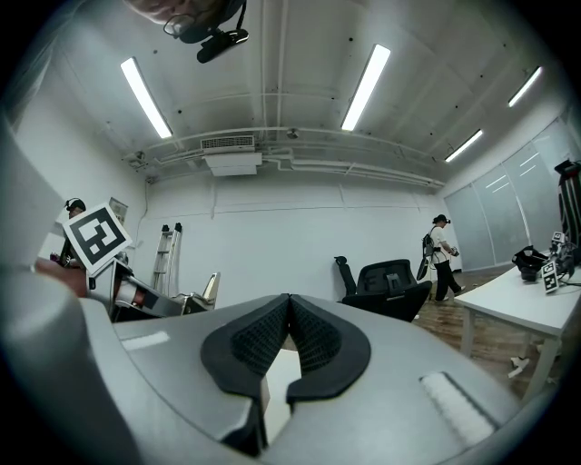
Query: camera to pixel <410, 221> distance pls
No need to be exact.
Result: That's 676 centimetres.
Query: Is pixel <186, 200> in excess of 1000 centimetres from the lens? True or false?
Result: False
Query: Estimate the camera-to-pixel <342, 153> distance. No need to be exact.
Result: Somewhere near 688 centimetres.
